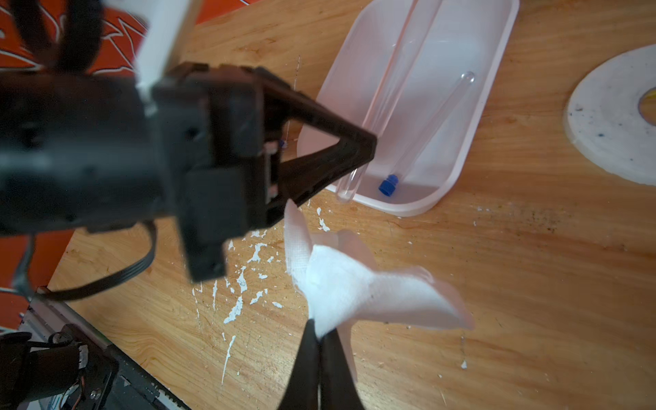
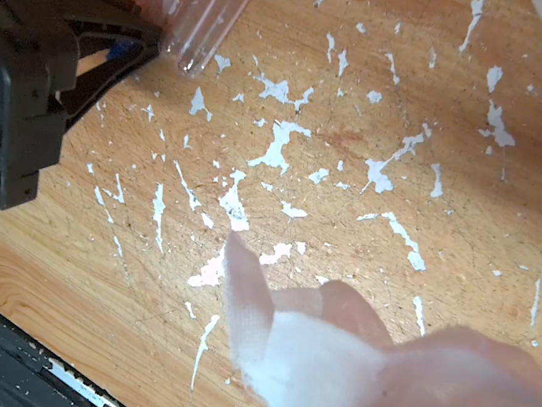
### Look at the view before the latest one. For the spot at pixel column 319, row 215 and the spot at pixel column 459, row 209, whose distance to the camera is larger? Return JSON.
{"result": "spot at pixel column 319, row 215"}

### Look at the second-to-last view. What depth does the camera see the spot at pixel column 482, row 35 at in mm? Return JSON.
{"result_mm": 256}

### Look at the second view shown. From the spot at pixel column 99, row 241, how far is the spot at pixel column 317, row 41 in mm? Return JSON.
{"result_mm": 172}

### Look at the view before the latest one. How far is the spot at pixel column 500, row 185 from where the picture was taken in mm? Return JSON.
{"result_mm": 223}

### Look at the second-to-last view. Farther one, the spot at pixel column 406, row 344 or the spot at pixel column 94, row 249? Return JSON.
{"result": "spot at pixel column 94, row 249"}

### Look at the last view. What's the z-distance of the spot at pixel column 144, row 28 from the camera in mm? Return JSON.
{"result_mm": 224}

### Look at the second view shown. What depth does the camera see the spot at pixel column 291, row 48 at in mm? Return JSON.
{"result_mm": 210}

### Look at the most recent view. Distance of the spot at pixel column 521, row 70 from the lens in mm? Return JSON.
{"result_mm": 174}

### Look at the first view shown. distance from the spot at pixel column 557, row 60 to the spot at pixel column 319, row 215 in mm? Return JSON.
{"result_mm": 294}

